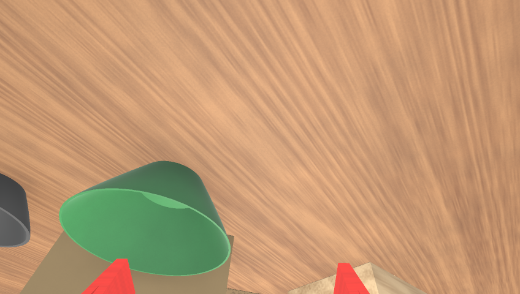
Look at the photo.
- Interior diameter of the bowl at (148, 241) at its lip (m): 0.098 m
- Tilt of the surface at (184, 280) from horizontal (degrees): 90 degrees
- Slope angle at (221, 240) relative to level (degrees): 61 degrees
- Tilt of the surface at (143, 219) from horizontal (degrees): 59 degrees
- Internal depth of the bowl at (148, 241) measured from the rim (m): 0.041 m
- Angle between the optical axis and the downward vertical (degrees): 42 degrees
